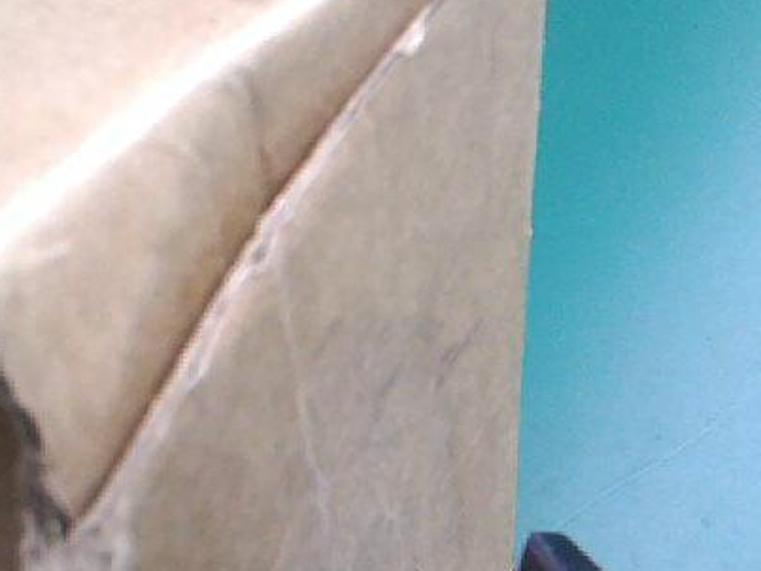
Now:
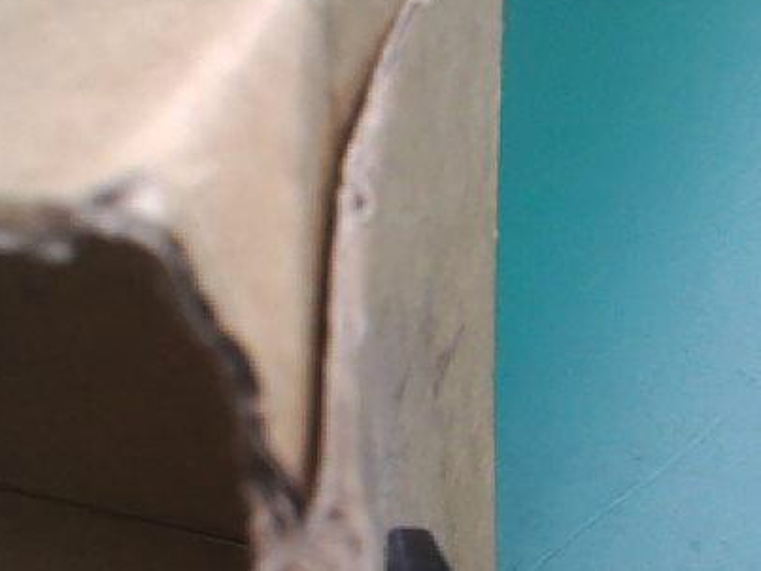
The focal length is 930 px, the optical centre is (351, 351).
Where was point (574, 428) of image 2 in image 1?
[597, 404]
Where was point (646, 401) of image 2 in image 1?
[668, 385]
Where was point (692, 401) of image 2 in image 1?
[711, 388]
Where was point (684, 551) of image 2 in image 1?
[695, 528]
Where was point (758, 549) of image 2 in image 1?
out of view
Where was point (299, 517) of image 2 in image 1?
moved
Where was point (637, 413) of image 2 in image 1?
[658, 395]
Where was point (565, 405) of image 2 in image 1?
[589, 382]
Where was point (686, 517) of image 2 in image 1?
[699, 496]
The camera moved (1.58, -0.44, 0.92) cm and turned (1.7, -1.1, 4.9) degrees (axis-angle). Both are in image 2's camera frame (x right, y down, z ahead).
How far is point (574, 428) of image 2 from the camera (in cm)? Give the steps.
Match in image 1: (597, 404)
Lens distortion: small
Corrected for the turn = (597, 404) rotated by (-1.7, 1.1, -4.9) degrees = (621, 410)
Parallax in x = 621 - 574 = 47 px
Pixels from centre = 621 - 351 = 270 px
Depth = (focal length × move right - pixels from centre × move ahead) / parallax = (930 × 1.58 - 270 × 0.92) / 47 = (1469.4 - 248.4) / 47 = 1221 / 47 = 26.0 cm
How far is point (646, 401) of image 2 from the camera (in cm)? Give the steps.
Match in image 1: (668, 385)
Lens distortion: small
Corrected for the turn = (668, 385) rotated by (-1.7, 1.1, -4.9) degrees = (691, 385)
Parallax in x = 691 - 646 = 45 px
Pixels from centre = 691 - 351 = 340 px
Depth = (focal length × move right - pixels from centre × move ahead) / parallax = (930 × 1.58 - 340 × 0.92) / 45 = (1469.4 - 312.8) / 45 = 1156.6 / 45 = 25.7 cm
